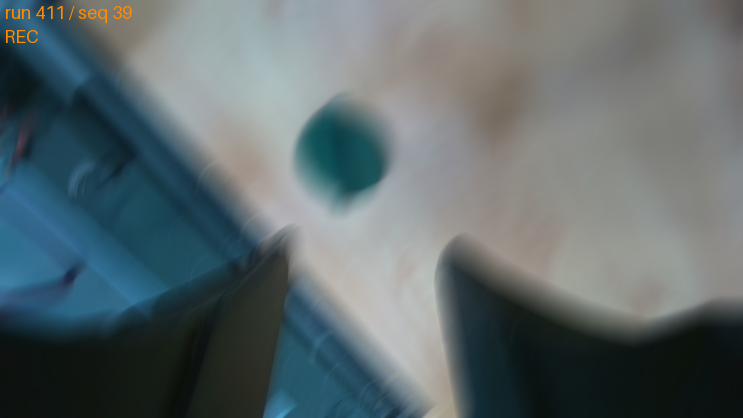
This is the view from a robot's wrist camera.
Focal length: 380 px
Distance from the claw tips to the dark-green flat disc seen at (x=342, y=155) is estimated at 7.7 cm.
